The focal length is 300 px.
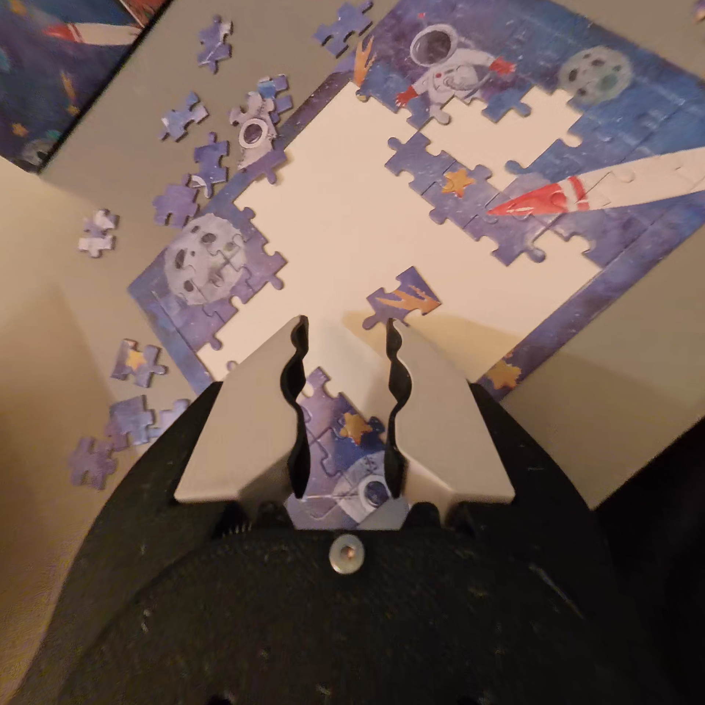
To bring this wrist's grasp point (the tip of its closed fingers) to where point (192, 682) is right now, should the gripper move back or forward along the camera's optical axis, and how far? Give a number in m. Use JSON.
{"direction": "back", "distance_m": 0.115}

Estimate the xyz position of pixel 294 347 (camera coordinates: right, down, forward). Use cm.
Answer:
(-2.2, -0.2, 11.0)

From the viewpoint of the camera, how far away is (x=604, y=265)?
0.14 meters

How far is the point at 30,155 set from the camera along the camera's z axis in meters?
0.24

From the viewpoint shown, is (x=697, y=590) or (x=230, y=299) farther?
(x=230, y=299)

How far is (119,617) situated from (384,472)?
0.12 meters

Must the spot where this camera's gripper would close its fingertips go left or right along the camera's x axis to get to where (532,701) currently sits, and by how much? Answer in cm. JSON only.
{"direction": "right", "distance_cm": 2.2}

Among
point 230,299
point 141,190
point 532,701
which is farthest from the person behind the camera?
point 141,190

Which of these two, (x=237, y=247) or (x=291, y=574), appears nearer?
(x=291, y=574)

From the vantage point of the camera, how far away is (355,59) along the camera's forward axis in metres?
0.19

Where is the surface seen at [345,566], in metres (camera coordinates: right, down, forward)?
(-0.001, 0.037, 0.051)

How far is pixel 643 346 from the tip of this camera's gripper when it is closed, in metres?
0.14

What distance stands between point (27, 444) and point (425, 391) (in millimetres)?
286

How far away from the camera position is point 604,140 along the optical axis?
0.15 m

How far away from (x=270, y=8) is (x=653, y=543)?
0.39m

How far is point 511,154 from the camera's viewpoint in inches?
6.33

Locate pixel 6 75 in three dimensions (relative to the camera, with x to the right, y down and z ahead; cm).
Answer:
(-24.9, -20.0, 21.3)

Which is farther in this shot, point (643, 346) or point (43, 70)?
point (43, 70)

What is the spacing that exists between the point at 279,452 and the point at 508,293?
0.452 ft

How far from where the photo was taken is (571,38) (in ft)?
0.53

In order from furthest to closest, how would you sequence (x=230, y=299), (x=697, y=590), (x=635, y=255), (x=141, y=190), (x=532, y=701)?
(x=141, y=190), (x=230, y=299), (x=635, y=255), (x=697, y=590), (x=532, y=701)

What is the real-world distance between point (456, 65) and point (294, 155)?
0.358ft

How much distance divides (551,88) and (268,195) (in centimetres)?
17.0

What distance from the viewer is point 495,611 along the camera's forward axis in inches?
1.73

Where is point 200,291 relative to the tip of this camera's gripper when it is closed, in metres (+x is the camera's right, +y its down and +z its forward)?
(-0.100, -0.026, 0.043)

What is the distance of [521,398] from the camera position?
0.14 m

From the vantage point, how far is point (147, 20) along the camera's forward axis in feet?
0.78
